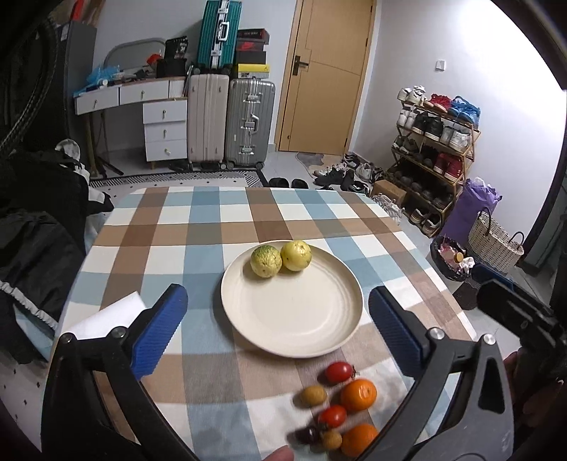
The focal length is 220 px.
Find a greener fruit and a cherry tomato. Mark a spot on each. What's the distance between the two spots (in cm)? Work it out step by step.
Greener fruit: pixel (264, 260), depth ≈ 29.0 cm
Cherry tomato: pixel (337, 372), depth ≈ 18.7 cm
Offset in the image plane ≈ 13.7 cm
Depth offset = 29.0 − 18.7 = 10.3 cm
Distance = √(offset in the image plane² + depth offset²) = √(13.7² + 10.3²) = 17.1 cm
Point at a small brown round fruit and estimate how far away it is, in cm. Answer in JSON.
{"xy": [314, 396], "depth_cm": 16.5}
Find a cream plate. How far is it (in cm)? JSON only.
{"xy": [302, 314], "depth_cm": 27.3}
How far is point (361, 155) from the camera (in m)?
2.300
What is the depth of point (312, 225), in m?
0.451
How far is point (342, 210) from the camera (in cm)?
52.0
